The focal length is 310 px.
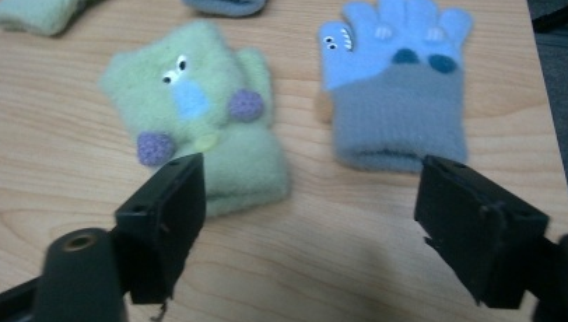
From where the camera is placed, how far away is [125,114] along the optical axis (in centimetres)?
14.5

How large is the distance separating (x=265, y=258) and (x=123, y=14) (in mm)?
212

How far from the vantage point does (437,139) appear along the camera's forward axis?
0.409 feet

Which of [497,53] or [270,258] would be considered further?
[497,53]

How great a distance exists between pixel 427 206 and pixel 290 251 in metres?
0.06

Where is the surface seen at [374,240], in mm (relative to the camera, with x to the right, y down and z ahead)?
(37, 32, 125)

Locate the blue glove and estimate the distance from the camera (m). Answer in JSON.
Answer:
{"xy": [396, 76], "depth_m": 0.152}

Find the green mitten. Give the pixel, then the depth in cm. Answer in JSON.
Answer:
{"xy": [196, 125], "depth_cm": 13.9}

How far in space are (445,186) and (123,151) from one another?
0.15m

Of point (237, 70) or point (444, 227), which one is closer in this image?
point (444, 227)

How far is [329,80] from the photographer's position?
6.36 inches

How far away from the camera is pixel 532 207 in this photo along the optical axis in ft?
0.21

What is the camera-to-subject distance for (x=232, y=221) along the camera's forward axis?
0.13 m

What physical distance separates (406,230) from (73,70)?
0.716ft

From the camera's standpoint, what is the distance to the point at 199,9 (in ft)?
0.68

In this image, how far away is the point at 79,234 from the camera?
0.211 feet

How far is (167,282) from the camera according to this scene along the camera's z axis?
6.8cm

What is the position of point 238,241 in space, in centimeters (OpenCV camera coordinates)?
(-1.9, 3.4, 12.9)

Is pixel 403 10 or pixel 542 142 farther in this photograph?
pixel 403 10
